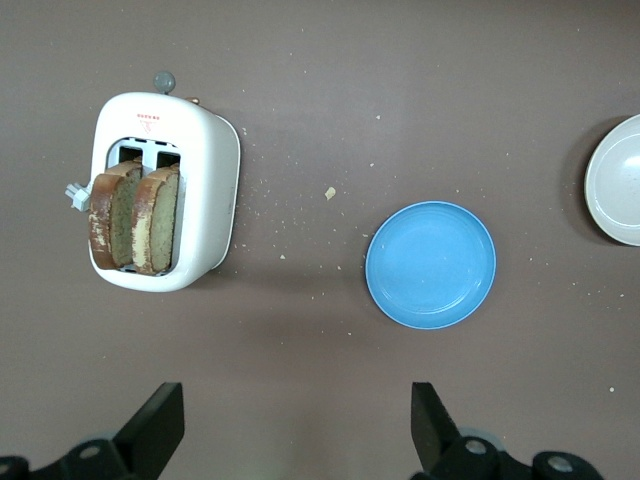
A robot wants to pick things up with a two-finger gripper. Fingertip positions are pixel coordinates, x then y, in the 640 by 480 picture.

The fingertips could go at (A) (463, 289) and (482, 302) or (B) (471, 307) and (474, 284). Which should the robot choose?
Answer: A

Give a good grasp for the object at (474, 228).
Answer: [[403, 194], [414, 226]]

